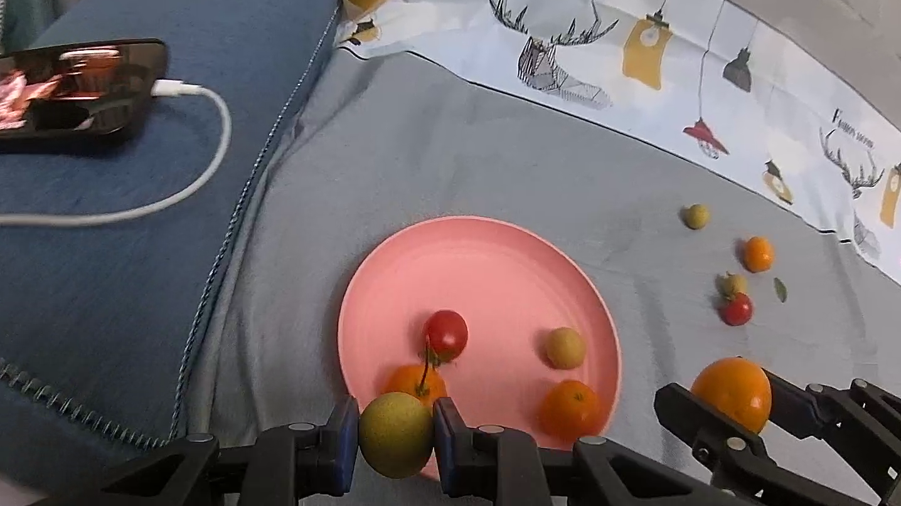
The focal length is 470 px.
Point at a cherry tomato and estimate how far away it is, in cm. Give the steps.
Location: (447, 335)
Edge pixels: (440, 310), (451, 360)
Apparent size = √((451 - 440)² + (360 - 310)²) = 51 px
True size ≈ 3.3 cm
Distance = focal length × true size / apparent size = 470 × 3.3 / 51 = 30.4 cm
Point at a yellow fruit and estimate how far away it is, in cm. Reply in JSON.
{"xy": [394, 425], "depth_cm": 12.8}
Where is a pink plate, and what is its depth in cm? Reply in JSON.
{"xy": [512, 286], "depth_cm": 34.5}
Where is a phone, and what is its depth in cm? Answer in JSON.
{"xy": [84, 97], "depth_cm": 17.4}
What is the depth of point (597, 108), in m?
0.493
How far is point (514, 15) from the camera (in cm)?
53.0
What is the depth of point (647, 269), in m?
0.387
